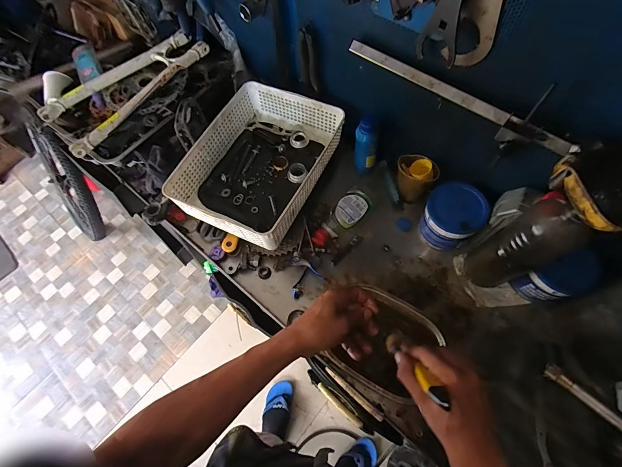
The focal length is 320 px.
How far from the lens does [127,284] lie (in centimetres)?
156.0

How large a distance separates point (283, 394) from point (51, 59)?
138.2 cm

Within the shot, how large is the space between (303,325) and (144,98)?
608 mm

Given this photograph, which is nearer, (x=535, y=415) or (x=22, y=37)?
(x=535, y=415)

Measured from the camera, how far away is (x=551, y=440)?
1.597ft

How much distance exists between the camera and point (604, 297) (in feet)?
1.520

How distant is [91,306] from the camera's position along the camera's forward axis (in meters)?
1.513

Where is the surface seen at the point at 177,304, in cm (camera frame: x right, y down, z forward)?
(-63.9, 34.0, 150.6)

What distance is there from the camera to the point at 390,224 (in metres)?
0.671

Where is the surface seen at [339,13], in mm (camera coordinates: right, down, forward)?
(48, -368, 527)

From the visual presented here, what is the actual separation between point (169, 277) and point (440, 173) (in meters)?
1.391

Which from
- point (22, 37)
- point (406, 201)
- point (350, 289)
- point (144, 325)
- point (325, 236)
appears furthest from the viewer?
point (144, 325)

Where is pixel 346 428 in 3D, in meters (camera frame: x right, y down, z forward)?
(0.138, 0.757, 1.224)

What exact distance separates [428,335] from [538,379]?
0.181 metres

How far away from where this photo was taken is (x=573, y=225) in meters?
0.389

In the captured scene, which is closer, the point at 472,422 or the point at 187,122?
the point at 472,422

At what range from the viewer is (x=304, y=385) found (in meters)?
1.309

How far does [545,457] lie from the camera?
0.475 meters

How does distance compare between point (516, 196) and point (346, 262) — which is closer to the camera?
point (516, 196)

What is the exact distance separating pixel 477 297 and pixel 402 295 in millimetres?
132

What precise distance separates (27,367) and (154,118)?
4.666 ft

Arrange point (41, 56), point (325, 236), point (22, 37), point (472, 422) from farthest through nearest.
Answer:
1. point (22, 37)
2. point (41, 56)
3. point (325, 236)
4. point (472, 422)

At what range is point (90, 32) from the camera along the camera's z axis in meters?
0.949
